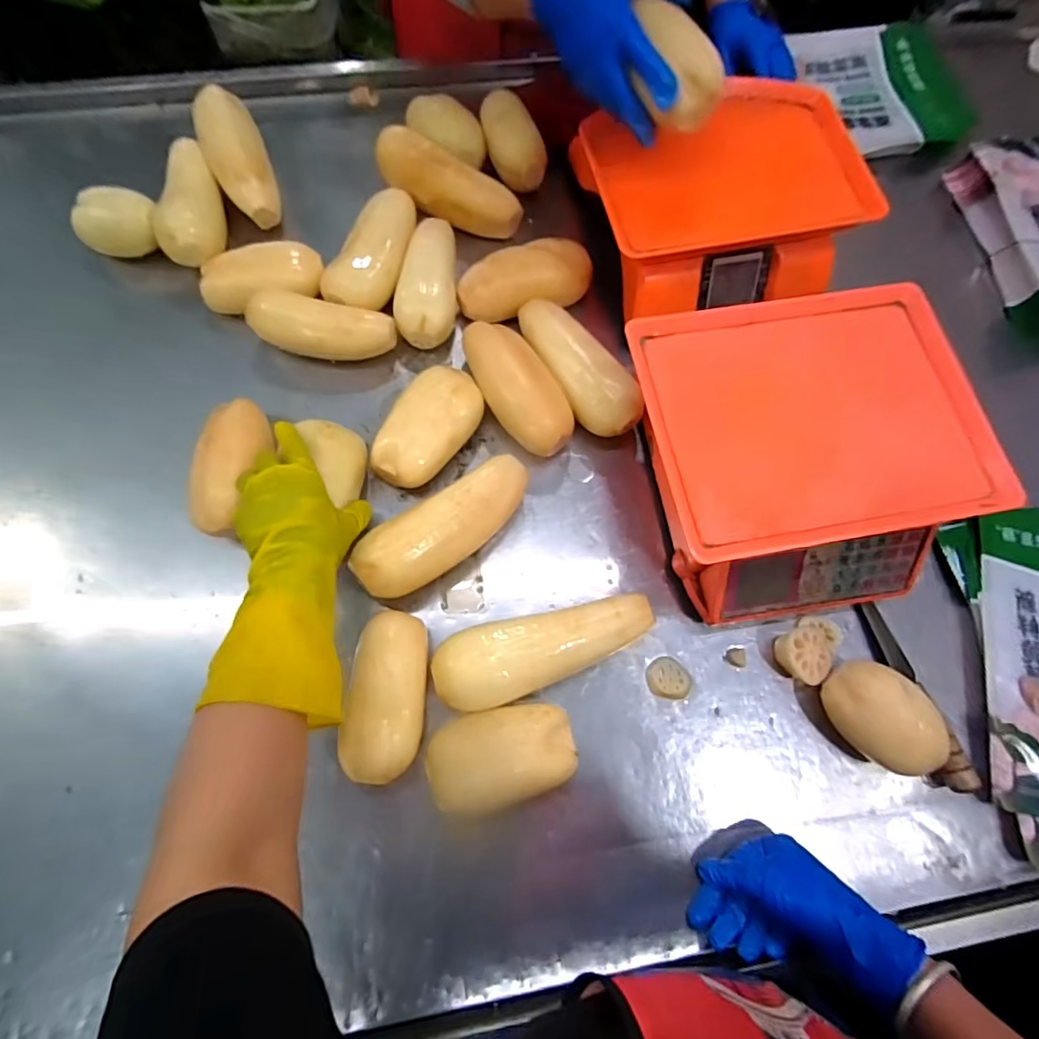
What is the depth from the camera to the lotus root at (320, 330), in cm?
58.9
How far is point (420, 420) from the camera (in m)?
0.53
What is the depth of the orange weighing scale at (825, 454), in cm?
51.0
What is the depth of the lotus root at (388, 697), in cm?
47.4
